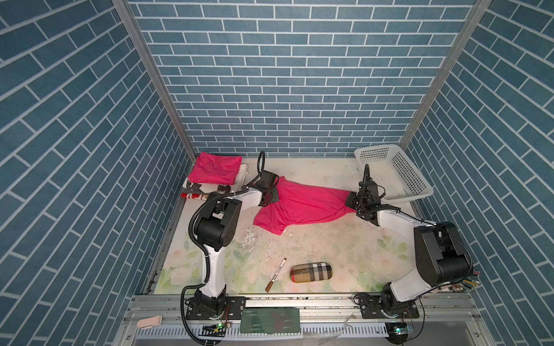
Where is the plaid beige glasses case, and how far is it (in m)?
(308, 272), 0.801 m
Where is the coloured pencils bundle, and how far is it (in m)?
(475, 283), 0.669 m
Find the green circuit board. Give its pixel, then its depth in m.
(253, 320), 0.708 m
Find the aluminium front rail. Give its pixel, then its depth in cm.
(148, 317), 70.6 cm
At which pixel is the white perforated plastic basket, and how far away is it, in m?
(397, 175), 1.149 m
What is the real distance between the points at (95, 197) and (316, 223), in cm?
79.0
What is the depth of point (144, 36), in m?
0.793
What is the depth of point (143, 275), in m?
0.830
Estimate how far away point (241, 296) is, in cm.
78.3
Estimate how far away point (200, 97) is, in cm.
98.3
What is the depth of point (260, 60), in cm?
85.9
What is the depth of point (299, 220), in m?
0.985
